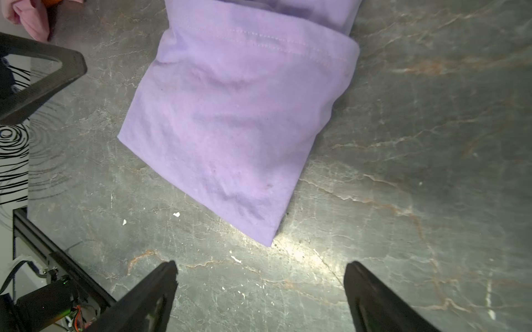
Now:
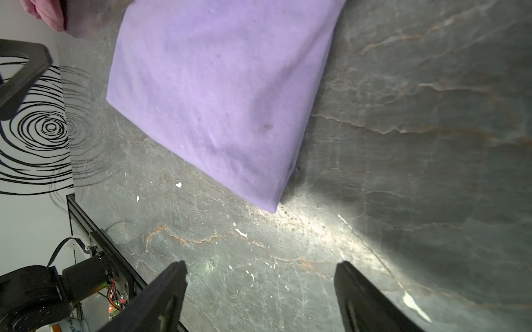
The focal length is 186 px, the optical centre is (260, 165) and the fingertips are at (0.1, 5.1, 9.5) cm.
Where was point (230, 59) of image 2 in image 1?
[247, 139]
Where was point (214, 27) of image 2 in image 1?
[236, 114]
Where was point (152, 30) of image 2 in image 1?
[181, 100]
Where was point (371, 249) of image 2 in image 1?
[334, 273]
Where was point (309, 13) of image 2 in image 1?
[305, 127]
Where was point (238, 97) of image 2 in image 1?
[251, 165]
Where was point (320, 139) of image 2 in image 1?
[304, 196]
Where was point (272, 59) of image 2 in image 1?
[278, 147]
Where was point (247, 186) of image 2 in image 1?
[250, 226]
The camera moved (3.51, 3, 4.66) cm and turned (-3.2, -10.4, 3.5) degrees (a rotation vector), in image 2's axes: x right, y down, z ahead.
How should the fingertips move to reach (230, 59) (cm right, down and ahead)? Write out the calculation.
Match in image 1: (247, 139)
Lens distortion: small
With the camera's turn undone = (247, 139) rotated by (3.2, 10.4, -3.5) degrees = (279, 128)
Disparity in y = 128 - 59 = 69 px
Pixels from centre = 128 - 165 = -37 px
Depth = (focal length * move down - pixels from centre * move ahead) / disparity = (186 * 3 - (-37) * 4.66) / 69 = (558 - (-172.42)) / 69 = 730.42 / 69 = 10.6 cm
Right of the camera: about -1.7 cm
Down from the camera: about -5.7 cm
From the fingertips = (right, down, depth) - fingertips = (-1.7, -5.7, 10.6) - (0.1, 5.1, 9.5) = (-1.8, -10.8, 1.1) cm
Would closing now pinch that exact spot? no
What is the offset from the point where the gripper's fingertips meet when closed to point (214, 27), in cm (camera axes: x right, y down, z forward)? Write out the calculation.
Match in image 1: (236, 114)
Lens distortion: small
With the camera's turn undone = (236, 114) rotated by (3.2, 10.4, -3.5) degrees = (266, 104)
Disparity in y = 104 - 27 = 77 px
Pixels from centre = 104 - 165 = -61 px
Depth = (focal length * move down - pixels from centre * move ahead) / disparity = (186 * 3 - (-61) * 4.66) / 77 = (558 - (-284.26)) / 77 = 842.26 / 77 = 10.9 cm
Right of the camera: about -2.7 cm
Down from the camera: about -7.6 cm
From the fingertips = (right, down, depth) - fingertips = (-2.7, -7.6, 10.9) - (0.1, 5.1, 9.5) = (-2.8, -12.7, 1.4) cm
Would closing now pinch that exact spot? no
